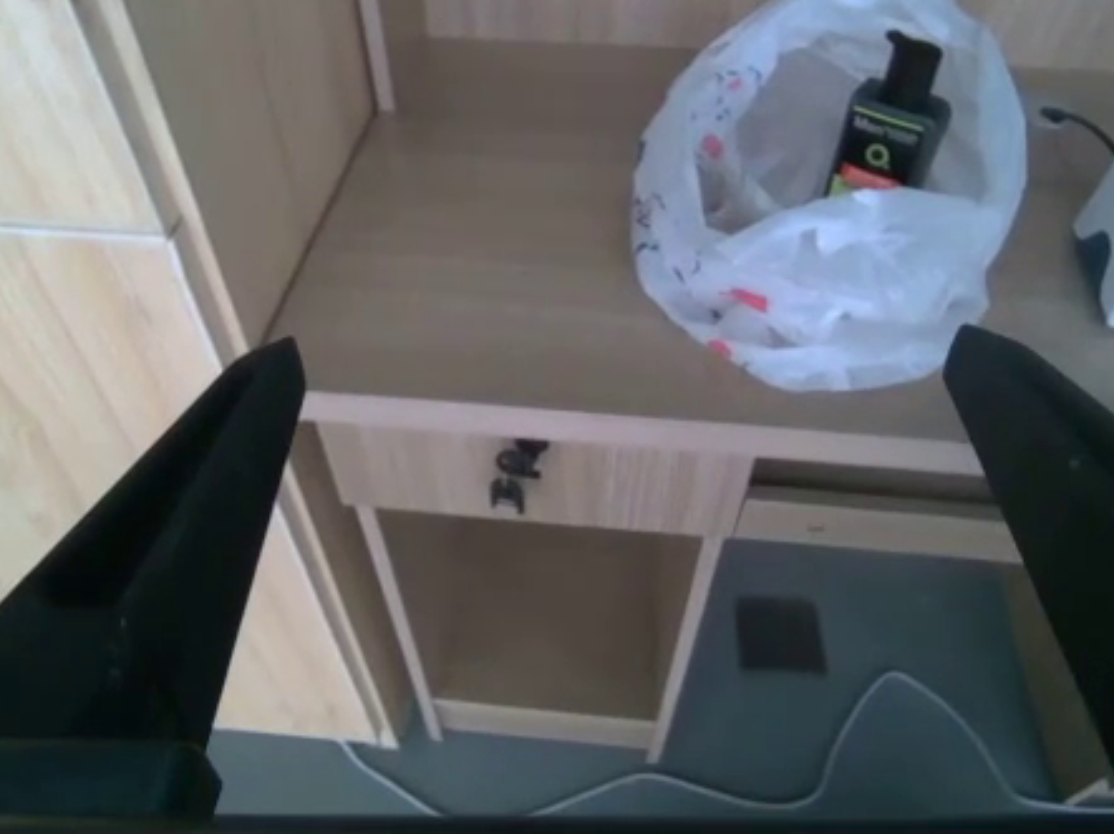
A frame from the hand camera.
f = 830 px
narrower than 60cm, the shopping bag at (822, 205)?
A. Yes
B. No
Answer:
A.
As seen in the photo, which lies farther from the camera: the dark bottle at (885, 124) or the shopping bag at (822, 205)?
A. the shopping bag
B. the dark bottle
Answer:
B.
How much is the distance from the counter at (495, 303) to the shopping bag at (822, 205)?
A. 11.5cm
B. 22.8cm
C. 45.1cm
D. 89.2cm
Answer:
B.
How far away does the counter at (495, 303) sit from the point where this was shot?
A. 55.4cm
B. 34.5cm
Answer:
A.
